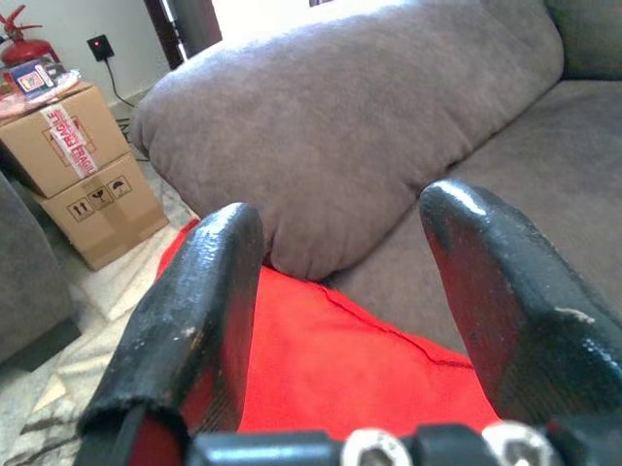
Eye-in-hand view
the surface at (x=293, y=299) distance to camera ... 30.7 centimetres.
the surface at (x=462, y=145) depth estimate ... 40.8 centimetres.
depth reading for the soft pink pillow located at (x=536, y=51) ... No soft pink pillow in this image.
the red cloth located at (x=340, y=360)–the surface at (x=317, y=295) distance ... 6.3 centimetres.
